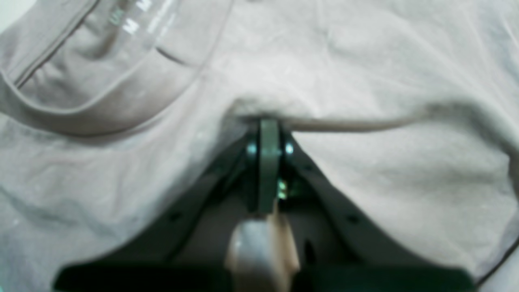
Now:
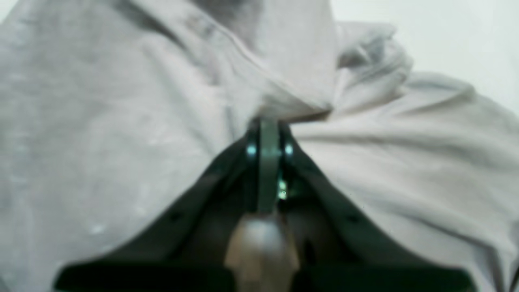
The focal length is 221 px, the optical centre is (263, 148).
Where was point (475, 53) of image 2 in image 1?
out of view
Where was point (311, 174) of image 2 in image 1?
on the gripper
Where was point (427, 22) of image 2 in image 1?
out of view
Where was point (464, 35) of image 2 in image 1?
out of view
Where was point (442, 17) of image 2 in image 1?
out of view
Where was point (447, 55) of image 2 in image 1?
out of view
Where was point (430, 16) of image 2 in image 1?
out of view
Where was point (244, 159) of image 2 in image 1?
on the gripper
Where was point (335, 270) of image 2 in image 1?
on the gripper
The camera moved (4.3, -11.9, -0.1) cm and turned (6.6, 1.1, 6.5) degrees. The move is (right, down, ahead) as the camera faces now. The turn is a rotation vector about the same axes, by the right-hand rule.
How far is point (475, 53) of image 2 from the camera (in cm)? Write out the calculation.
Match in image 1: out of view, so can't triangulate
Estimated depth ≈ 14.4 cm
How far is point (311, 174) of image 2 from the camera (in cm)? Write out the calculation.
Match in image 1: it moves with the camera, so can't triangulate
Estimated depth ≈ 8.2 cm
